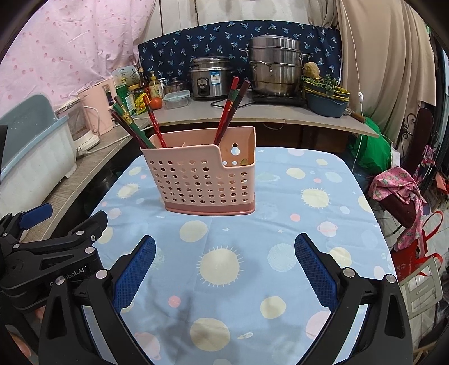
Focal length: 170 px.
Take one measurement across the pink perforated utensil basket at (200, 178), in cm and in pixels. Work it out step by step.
Physical size ≈ 15.8 cm
Edges: (197, 129), (201, 214)
Size in the image = √((201 − 197)² + (214 − 129)²) = 85 px
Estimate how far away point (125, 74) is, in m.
0.861
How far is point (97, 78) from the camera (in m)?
0.629
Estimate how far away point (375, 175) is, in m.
0.733
